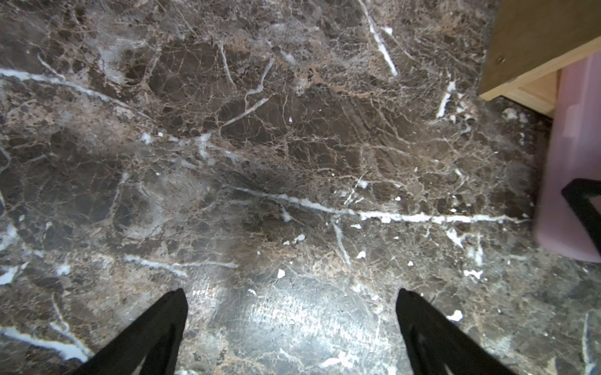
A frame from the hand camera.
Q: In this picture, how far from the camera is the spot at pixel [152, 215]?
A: Roughly 0.161 m from the viewpoint.
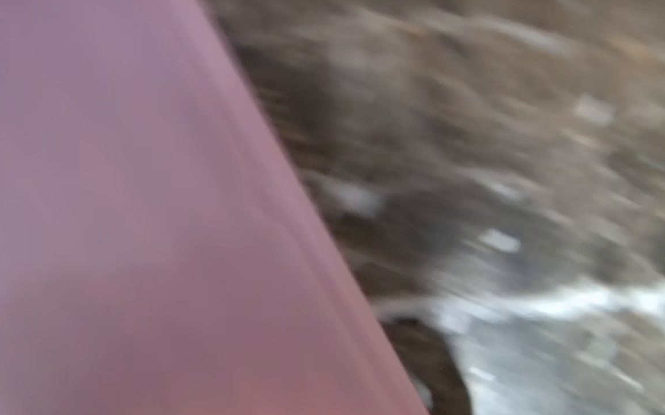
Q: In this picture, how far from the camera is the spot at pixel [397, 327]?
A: Roughly 0.090 m from the viewpoint.
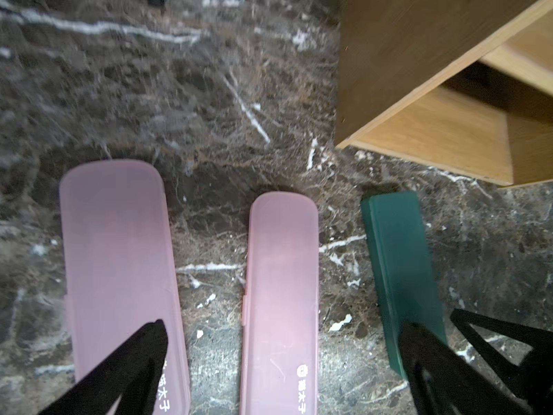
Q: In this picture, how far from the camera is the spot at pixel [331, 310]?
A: Roughly 0.261 m from the viewpoint.
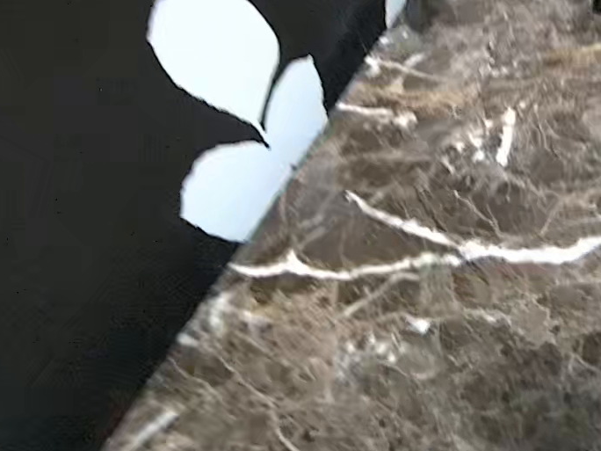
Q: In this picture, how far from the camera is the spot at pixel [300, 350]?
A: Roughly 0.288 m from the viewpoint.
